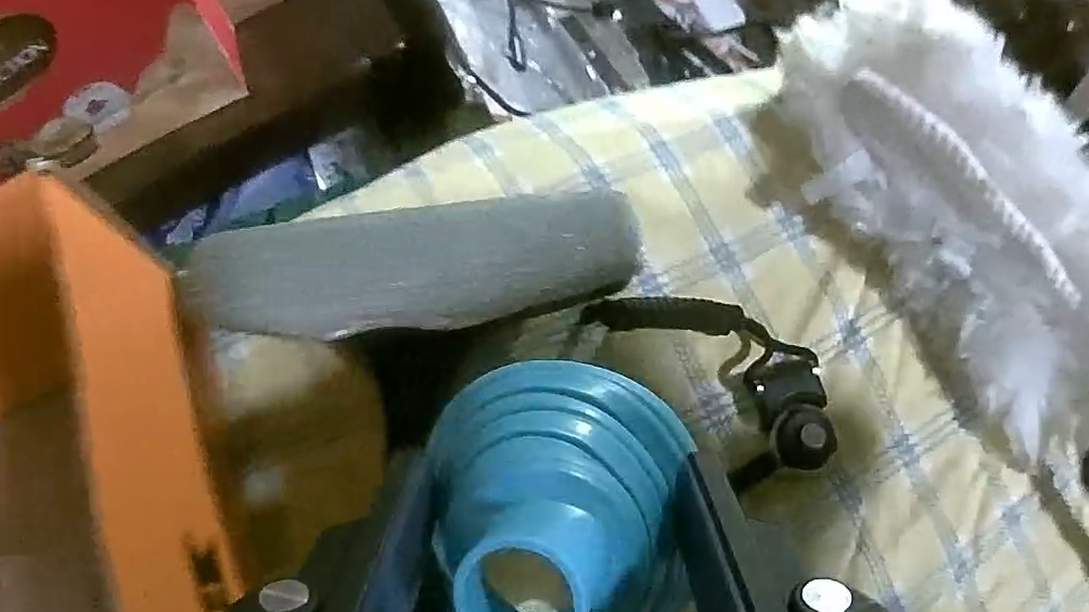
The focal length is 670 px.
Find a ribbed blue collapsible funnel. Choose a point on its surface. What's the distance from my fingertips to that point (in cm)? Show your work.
Where the fingertips would meet: pixel (552, 486), depth ≈ 13.1 cm
Ribbed blue collapsible funnel: pixel (554, 460), depth ≈ 10.8 cm
Forward = object depth − fingertip depth = 10.8 − 13.1 = -2.3 cm
Right of the fingertips ≈ 0.0 cm
Down from the fingertips ≈ -1.0 cm
Total distance = √(forward² + right² + down²) = √((-2.3)² + 0.0² + (-1.0)²) = 2.5 cm
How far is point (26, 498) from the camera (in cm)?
19.1
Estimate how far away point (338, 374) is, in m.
0.210
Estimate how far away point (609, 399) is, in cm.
11.9
